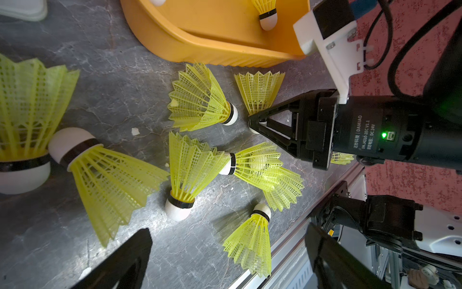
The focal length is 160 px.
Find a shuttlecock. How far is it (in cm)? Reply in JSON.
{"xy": [37, 88], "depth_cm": 8.8}
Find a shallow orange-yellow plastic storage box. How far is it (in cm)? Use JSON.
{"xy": [207, 31], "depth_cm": 20.1}
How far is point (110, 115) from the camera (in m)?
0.144
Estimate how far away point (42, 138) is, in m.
0.102
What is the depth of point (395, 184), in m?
0.551
